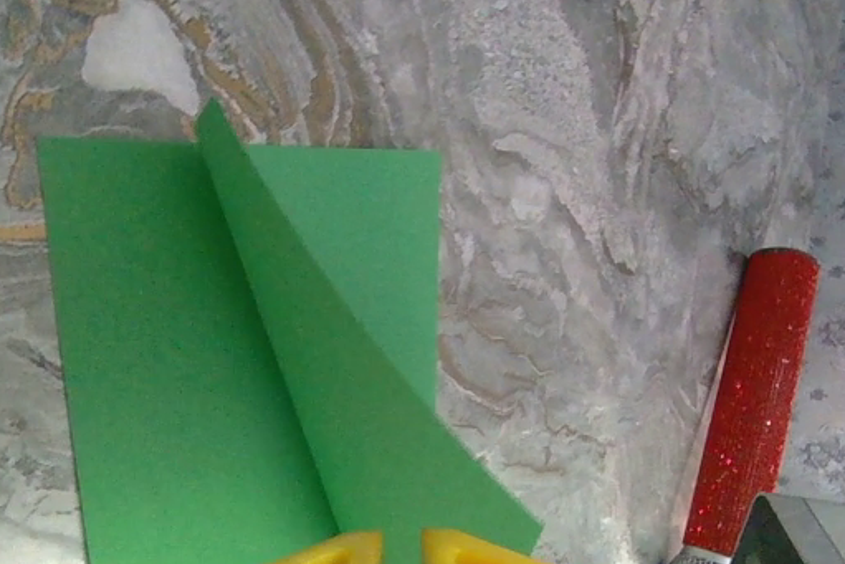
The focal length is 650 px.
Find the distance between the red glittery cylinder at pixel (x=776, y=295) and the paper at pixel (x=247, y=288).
approximately 35 cm
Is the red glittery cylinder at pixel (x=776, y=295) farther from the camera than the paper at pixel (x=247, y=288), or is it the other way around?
the red glittery cylinder
